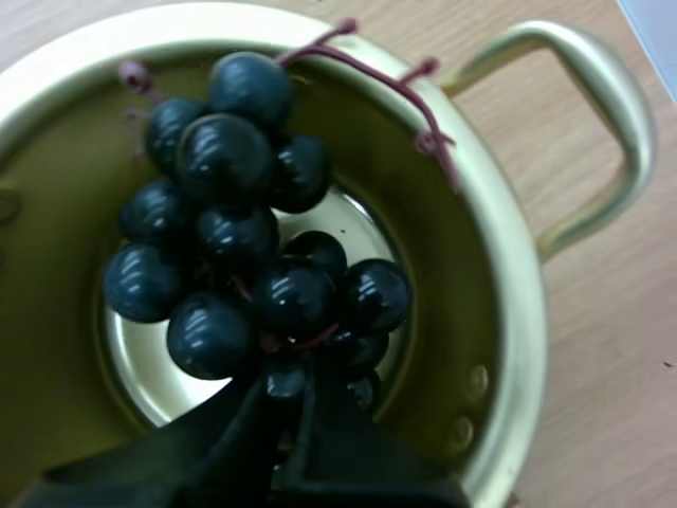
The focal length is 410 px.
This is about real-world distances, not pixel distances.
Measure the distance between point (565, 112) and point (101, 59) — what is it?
0.585 ft

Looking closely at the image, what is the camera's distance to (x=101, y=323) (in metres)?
0.160

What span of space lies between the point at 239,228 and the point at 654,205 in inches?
7.17

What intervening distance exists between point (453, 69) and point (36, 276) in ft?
0.597

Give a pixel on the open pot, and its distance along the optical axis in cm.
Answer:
(509, 318), 10.1 cm

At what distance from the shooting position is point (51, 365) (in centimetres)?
14.2

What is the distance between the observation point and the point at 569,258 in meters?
0.177

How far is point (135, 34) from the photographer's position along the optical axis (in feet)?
0.353

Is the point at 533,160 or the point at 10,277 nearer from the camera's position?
the point at 10,277

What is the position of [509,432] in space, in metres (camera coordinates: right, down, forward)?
(0.040, 0.042, 0.098)

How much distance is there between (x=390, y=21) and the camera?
18.1cm

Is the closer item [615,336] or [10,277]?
[10,277]

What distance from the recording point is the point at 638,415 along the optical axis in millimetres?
174

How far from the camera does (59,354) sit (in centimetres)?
14.5

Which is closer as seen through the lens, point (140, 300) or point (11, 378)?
point (140, 300)

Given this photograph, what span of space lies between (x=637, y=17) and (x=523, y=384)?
0.582 ft

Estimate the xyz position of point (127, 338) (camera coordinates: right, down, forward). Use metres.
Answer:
(-0.086, 0.032, 0.163)

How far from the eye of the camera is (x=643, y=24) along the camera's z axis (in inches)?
6.93
